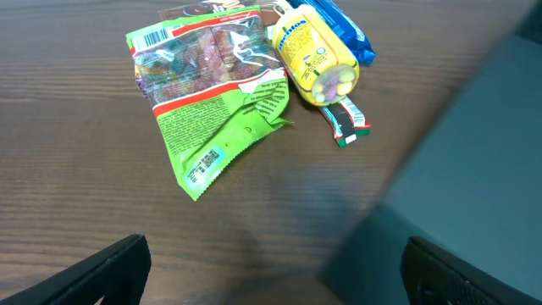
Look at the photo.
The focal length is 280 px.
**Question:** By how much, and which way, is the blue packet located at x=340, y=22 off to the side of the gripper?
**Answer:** Right: 7.8 cm.

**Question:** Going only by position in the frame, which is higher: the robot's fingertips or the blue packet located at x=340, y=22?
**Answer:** The blue packet located at x=340, y=22.

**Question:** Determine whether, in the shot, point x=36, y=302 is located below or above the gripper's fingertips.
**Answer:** Below.

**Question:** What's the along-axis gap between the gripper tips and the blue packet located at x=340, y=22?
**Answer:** 28.2 cm.

